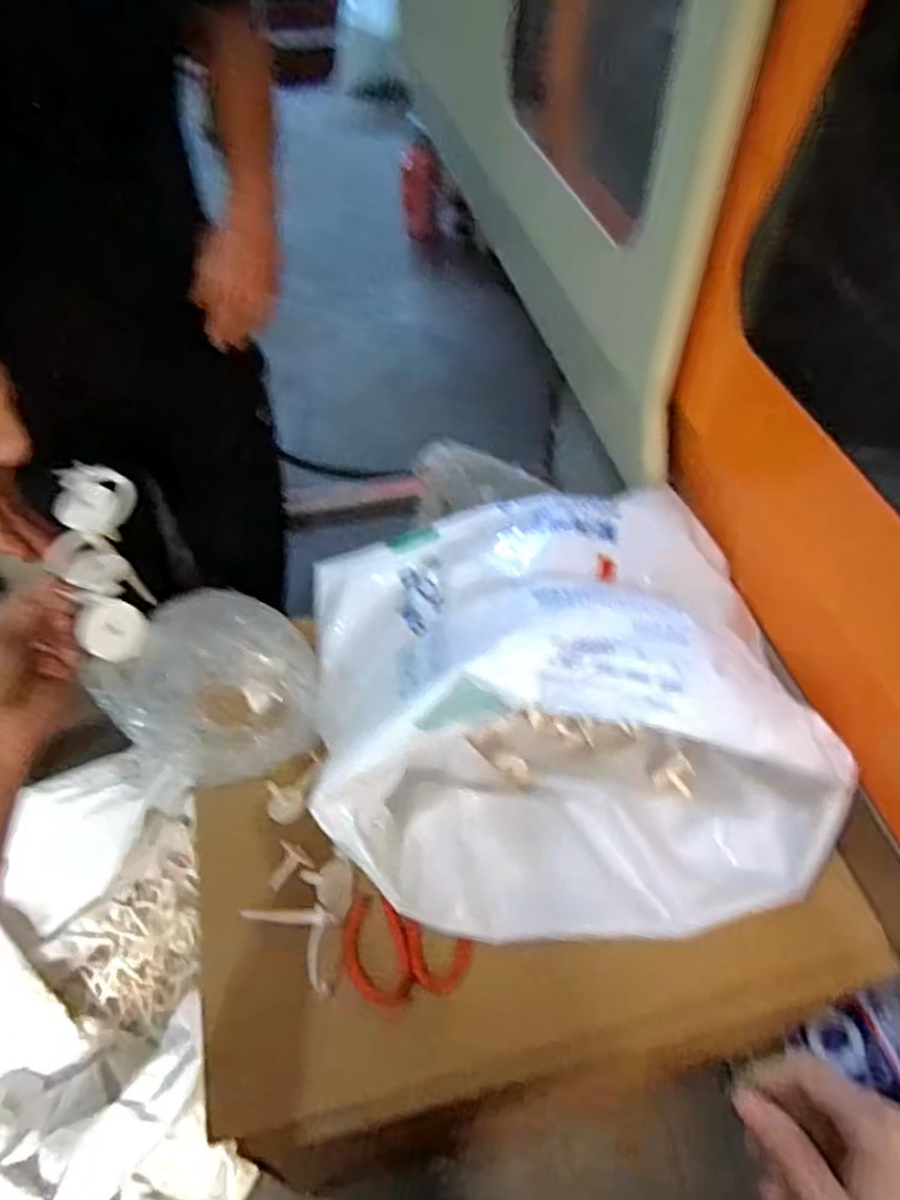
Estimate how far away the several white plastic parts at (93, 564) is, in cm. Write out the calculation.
Edge pixels: (79, 464), (112, 664)
Physical span ~ 12.9 cm
Span in the image = sqrt((112 - 79)**2 + (664 - 464)**2) = 203 px
Focal length ~ 740 px
Depth = focal length * physical span / span in the image = 740 * 12.9 / 203 = 47.0 cm
